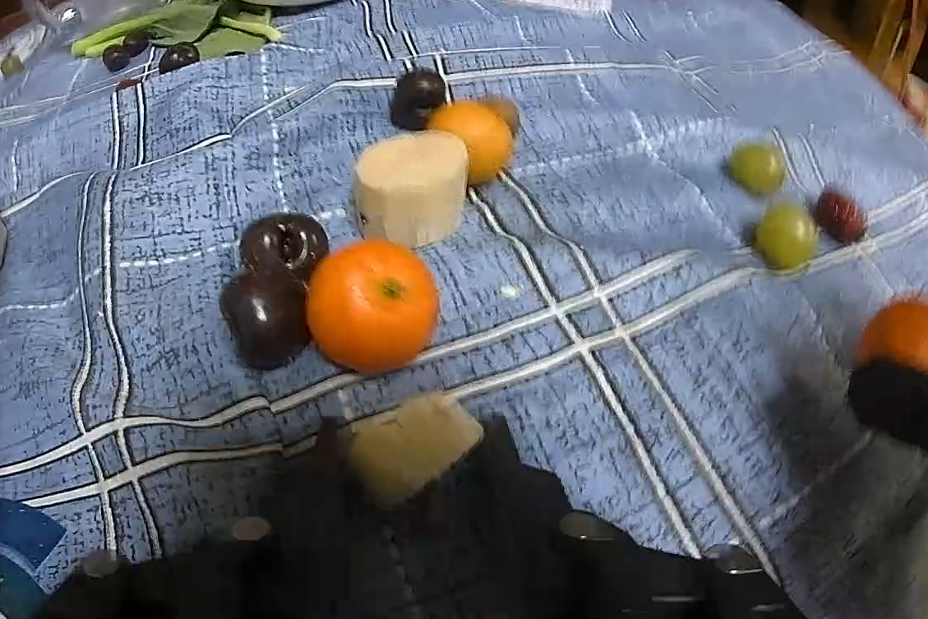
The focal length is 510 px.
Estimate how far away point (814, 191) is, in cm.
18.4
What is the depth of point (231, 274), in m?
0.16
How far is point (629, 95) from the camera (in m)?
0.23
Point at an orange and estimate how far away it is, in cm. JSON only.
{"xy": [372, 296], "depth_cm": 12.3}
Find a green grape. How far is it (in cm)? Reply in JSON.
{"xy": [787, 233], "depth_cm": 14.8}
